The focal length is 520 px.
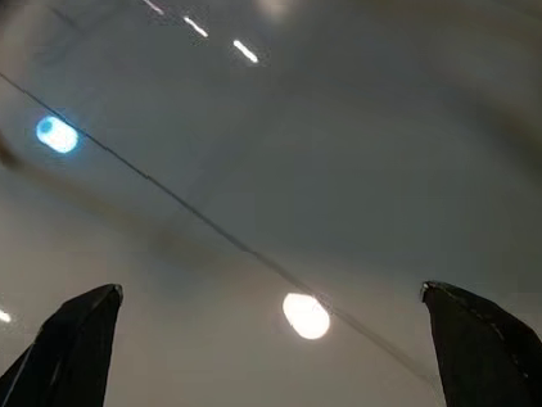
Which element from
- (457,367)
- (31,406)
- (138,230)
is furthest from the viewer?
(138,230)

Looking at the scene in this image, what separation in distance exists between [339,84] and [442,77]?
168mm

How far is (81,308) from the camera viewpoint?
0.303 ft

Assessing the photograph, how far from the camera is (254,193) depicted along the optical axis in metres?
0.851

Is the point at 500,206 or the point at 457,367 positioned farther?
the point at 500,206

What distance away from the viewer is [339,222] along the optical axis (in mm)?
839

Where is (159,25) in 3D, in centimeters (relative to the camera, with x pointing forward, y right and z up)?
(100.0, -21.5, 34.4)

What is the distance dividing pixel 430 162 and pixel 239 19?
1.424ft

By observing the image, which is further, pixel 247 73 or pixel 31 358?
pixel 247 73

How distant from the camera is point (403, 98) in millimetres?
889

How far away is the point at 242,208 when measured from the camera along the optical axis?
843mm

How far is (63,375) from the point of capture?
2.99 inches

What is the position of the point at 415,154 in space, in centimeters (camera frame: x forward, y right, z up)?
(86.7, 23.2, 7.9)

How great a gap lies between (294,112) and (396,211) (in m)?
0.235

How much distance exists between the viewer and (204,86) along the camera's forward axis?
0.929 m

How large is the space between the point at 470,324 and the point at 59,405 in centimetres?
7.2

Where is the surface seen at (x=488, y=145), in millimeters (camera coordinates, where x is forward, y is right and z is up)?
(872, 350, 93)

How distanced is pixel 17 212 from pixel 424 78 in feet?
2.407

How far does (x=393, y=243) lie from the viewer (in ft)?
2.751

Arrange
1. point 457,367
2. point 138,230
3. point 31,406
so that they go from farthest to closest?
point 138,230 > point 457,367 > point 31,406

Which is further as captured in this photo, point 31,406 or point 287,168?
point 287,168

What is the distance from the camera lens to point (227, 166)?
0.867m

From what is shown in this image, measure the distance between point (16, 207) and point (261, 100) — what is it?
1.540 feet
